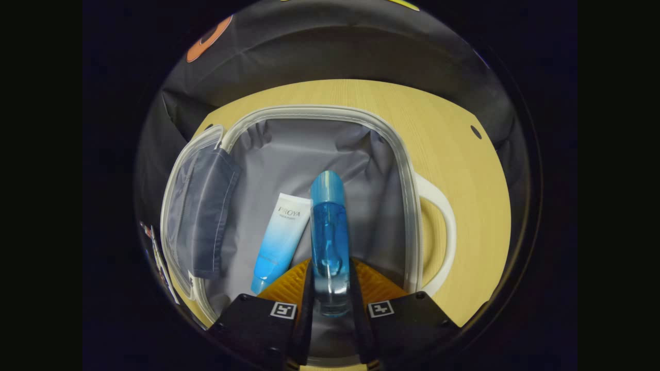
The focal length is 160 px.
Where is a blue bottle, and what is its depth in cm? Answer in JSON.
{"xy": [328, 210], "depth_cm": 15.3}
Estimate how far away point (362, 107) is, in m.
0.291
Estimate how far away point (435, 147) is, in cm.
23.5
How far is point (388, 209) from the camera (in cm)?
14.4
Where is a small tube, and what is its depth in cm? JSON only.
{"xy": [290, 217], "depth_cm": 16.6}
